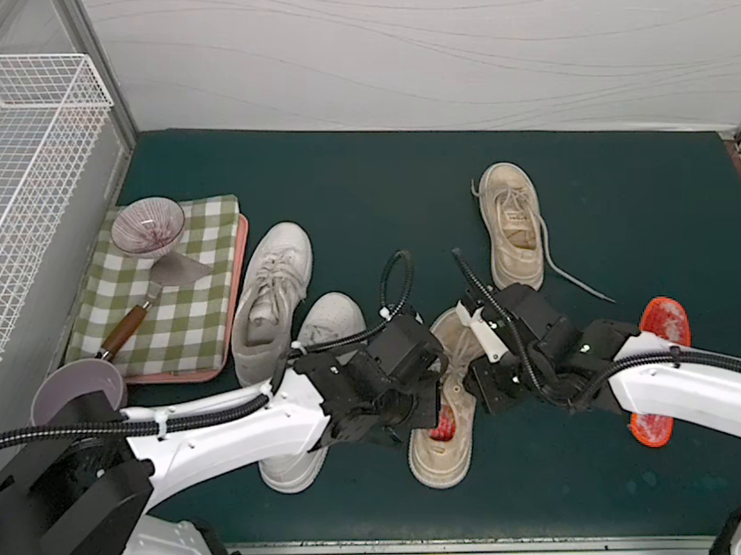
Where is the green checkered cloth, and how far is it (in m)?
(187, 327), 0.976 m
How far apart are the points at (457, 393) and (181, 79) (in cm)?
74.5
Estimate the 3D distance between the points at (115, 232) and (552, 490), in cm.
75.3
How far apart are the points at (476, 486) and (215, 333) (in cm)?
43.0
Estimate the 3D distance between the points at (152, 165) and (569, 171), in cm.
75.9
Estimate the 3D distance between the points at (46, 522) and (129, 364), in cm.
52.0
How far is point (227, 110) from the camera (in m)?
1.231
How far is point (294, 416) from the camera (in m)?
0.557
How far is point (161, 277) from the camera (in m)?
1.009
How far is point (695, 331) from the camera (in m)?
0.972
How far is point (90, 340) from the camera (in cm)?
95.9
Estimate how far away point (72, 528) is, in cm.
42.4
